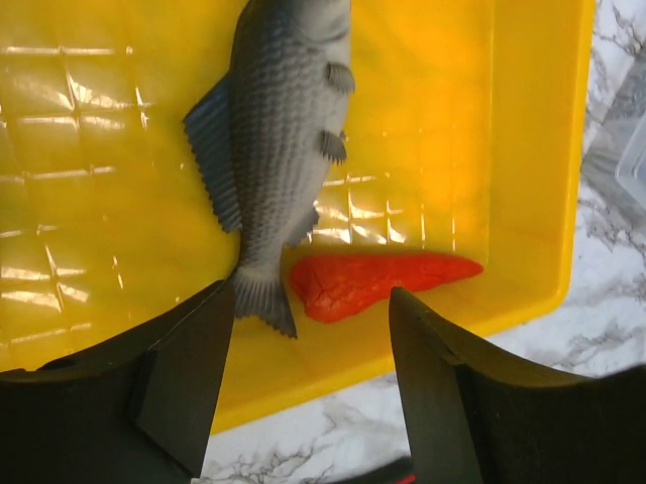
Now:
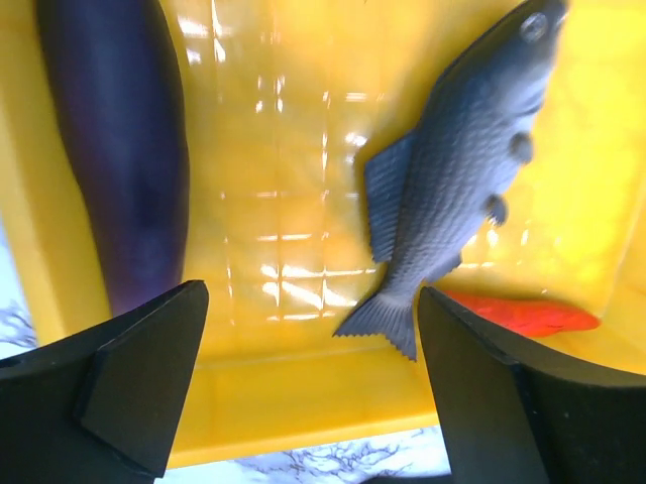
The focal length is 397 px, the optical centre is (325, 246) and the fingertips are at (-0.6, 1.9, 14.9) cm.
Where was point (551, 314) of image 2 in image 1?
[429, 263]
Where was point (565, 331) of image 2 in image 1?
[450, 281]
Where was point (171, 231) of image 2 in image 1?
out of view
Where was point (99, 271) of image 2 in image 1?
out of view
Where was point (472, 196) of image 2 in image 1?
[300, 133]
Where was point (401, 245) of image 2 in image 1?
[245, 206]
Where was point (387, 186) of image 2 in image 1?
[214, 143]
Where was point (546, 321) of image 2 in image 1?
[424, 271]
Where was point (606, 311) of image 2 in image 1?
[487, 255]
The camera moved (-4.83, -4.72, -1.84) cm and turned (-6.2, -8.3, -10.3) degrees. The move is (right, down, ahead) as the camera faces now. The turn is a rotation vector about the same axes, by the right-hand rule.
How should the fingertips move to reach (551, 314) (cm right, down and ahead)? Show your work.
Match in image 1: (429, 263)
Lens distortion: small
Corrected for the turn = (429, 263) rotated by (6.2, 8.3, 10.3) degrees = (492, 245)
Shift in y = 245 - 314 = -69 px
Pixels from centre = 245 - 246 = -1 px
Depth = (focal length × move down - pixels from centre × move ahead) / shift = (397 × (-4.72) - (-1) × (-1.84)) / (-69) = (-1873.84 - 1.84) / (-69) = -1875.68 / (-69) = 27.2 cm
Right of the camera ≈ 15.7 cm
Down from the camera ≈ 4.7 cm
Offset = (right, down, depth) - fingertips = (15.7, 4.7, 27.2) - (-0.6, 1.9, 14.9) = (16.3, 2.8, 12.3) cm
Between the fingers? no
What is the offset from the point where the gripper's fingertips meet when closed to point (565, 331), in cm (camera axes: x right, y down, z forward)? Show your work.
Match in image 1: (450, 281)
Lens distortion: small
Corrected for the turn = (450, 281) rotated by (6.2, 8.3, 10.3) degrees = (510, 267)
Shift in y = 267 - 331 = -64 px
Pixels from centre = 267 - 246 = 21 px
Depth = (focal length × move down - pixels from centre × move ahead) / shift = (397 × (-4.72) - 21 × (-1.84)) / (-64) = (-1873.84 - (-38.64)) / (-64) = -1835.2 / (-64) = 28.7 cm
Right of the camera ≈ 17.6 cm
Down from the camera ≈ 6.2 cm
Offset = (right, down, depth) - fingertips = (17.6, 6.2, 28.7) - (-0.6, 1.9, 14.9) = (18.2, 4.3, 13.8) cm
Between the fingers? no
